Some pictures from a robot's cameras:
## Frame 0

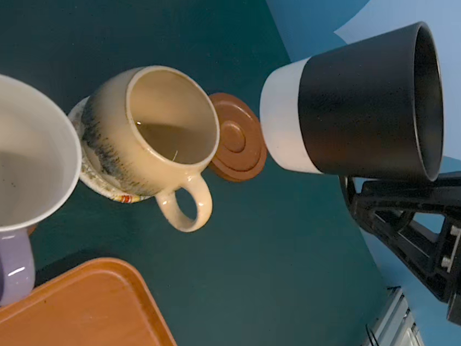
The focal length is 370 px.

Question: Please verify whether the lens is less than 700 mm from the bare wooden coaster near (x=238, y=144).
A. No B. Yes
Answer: B

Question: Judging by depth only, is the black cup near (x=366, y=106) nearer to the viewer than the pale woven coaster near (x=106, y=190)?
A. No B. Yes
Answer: B

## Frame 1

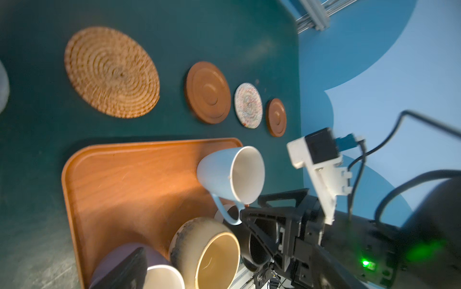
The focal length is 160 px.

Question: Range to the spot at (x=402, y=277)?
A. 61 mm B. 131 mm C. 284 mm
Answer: B

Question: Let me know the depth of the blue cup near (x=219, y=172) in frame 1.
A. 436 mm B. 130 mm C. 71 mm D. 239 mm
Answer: D

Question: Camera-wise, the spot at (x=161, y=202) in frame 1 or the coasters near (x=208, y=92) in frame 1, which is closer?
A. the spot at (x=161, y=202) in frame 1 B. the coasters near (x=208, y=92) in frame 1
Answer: A

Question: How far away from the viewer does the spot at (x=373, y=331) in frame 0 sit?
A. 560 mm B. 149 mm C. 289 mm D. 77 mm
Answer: A

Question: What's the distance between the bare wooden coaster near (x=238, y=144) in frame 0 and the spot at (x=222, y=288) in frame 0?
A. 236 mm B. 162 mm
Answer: B

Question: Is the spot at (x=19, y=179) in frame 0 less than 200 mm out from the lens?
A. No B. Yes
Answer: A

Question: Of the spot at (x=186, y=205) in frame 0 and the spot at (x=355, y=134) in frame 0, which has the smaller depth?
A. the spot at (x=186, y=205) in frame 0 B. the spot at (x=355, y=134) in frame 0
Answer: B

